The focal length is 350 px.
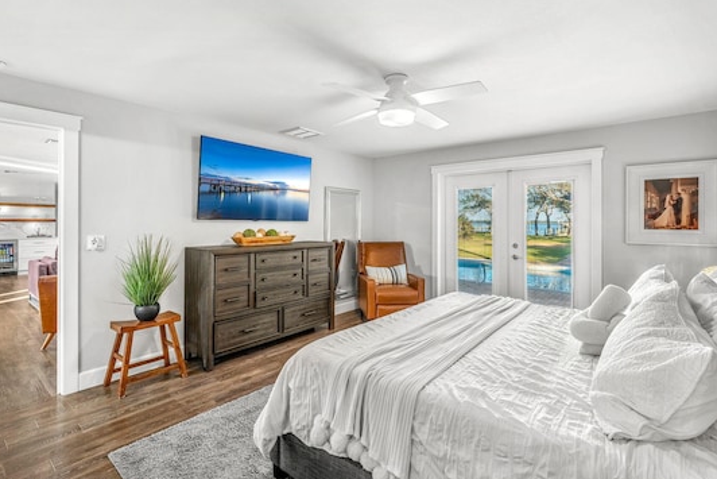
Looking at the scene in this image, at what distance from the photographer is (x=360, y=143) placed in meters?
4.52

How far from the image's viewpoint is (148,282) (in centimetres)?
292

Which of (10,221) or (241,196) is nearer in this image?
(241,196)

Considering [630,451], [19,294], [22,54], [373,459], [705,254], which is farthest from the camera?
[19,294]

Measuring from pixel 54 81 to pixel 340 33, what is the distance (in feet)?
7.41

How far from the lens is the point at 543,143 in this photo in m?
3.98

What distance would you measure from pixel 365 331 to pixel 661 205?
3.23 meters

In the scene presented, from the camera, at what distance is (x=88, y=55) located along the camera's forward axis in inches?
85.7

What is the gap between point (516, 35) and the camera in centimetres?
187

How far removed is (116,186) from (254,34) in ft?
6.47

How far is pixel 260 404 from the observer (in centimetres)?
266

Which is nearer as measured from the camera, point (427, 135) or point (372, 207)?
point (427, 135)

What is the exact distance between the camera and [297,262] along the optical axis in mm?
3996

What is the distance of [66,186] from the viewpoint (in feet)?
9.03

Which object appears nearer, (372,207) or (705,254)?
(705,254)

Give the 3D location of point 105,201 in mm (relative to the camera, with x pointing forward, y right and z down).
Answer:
(2964, -2100, -320)

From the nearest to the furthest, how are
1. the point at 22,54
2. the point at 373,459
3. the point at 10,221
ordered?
the point at 373,459
the point at 22,54
the point at 10,221

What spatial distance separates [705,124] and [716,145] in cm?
20

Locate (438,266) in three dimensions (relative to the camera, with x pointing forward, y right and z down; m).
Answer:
(4.92, 1.12, 0.36)

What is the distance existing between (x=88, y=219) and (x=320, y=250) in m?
2.24

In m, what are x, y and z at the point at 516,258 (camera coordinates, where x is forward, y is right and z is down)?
(4.33, 1.94, 0.22)

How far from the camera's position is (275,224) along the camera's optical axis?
14.1 ft

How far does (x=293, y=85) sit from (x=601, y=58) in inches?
80.8
